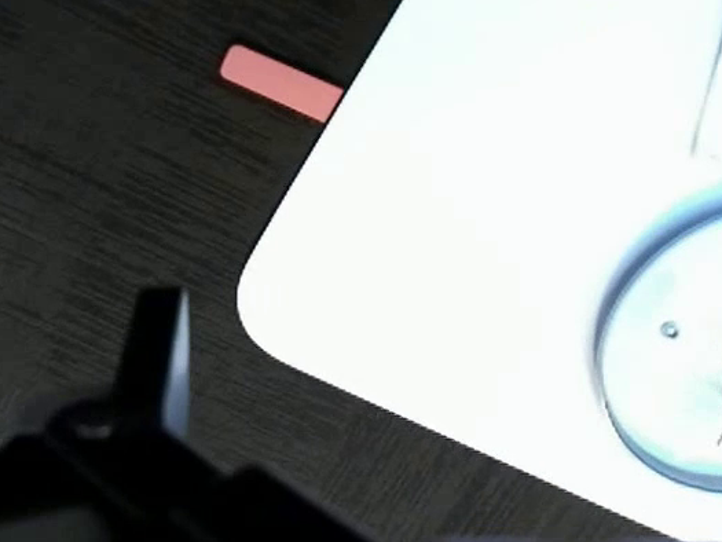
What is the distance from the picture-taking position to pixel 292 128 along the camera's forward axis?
108.2 centimetres

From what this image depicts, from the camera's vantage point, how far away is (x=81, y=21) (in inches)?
39.97

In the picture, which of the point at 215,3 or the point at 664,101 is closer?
the point at 664,101

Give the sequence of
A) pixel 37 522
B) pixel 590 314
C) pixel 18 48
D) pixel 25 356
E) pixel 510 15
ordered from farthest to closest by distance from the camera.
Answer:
pixel 25 356 → pixel 18 48 → pixel 590 314 → pixel 510 15 → pixel 37 522

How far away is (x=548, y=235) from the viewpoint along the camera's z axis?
0.504 meters

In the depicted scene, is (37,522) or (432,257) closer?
(37,522)

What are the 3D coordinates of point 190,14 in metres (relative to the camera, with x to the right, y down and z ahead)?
(-0.178, -0.267, 1.024)

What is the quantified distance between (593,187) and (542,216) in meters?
0.027

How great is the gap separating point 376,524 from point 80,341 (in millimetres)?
445

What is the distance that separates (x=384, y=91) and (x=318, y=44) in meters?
0.605

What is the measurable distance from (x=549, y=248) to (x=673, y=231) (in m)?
0.061

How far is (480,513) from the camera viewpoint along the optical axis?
4.339 feet

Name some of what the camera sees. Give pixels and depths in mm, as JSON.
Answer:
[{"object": "desk", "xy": [449, 152], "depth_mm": 482}]

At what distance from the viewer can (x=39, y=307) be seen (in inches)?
44.58

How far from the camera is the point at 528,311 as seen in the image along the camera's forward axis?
518mm

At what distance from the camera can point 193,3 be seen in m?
1.020

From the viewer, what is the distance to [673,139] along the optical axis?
1.615ft

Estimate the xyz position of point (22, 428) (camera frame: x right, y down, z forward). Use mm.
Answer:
(-408, 190, 1196)
